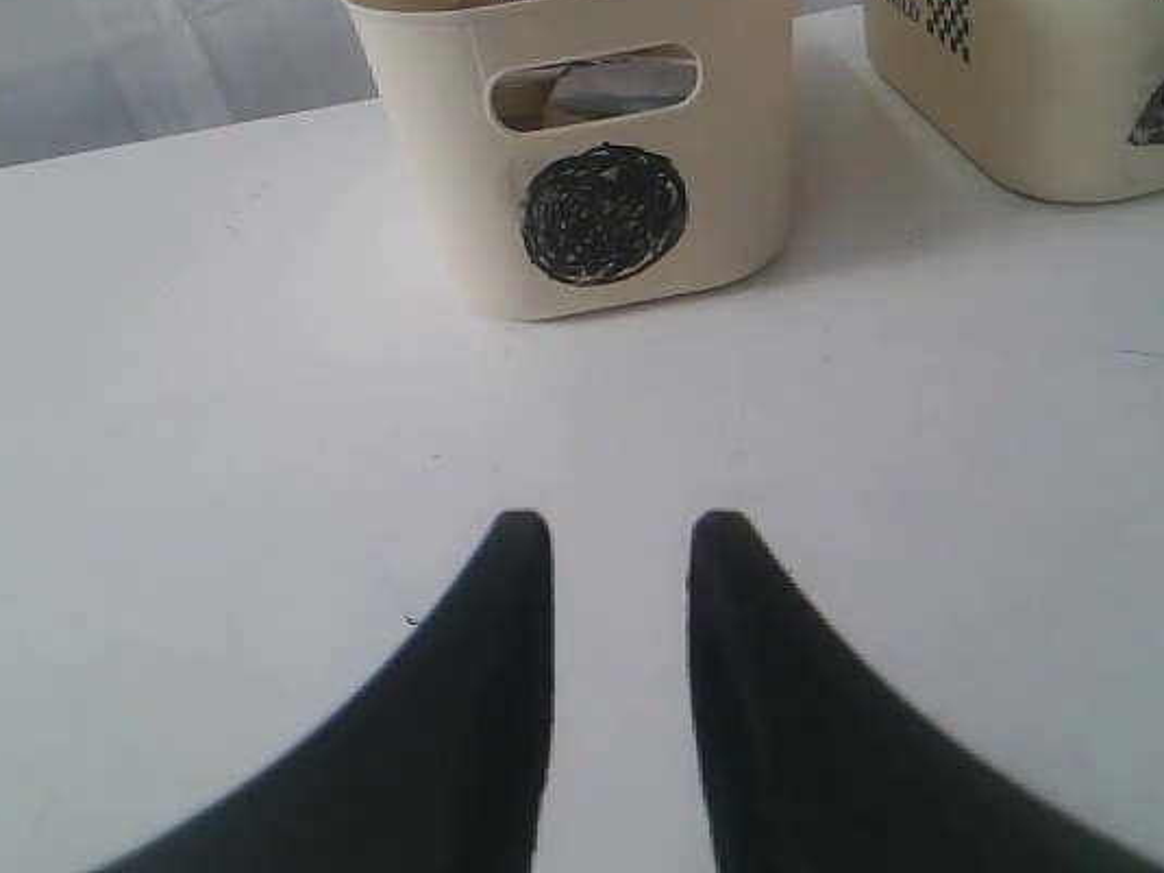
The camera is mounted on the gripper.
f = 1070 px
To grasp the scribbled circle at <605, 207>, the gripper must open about 7.2 centimetres.
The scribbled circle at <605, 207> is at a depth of 45.6 centimetres.
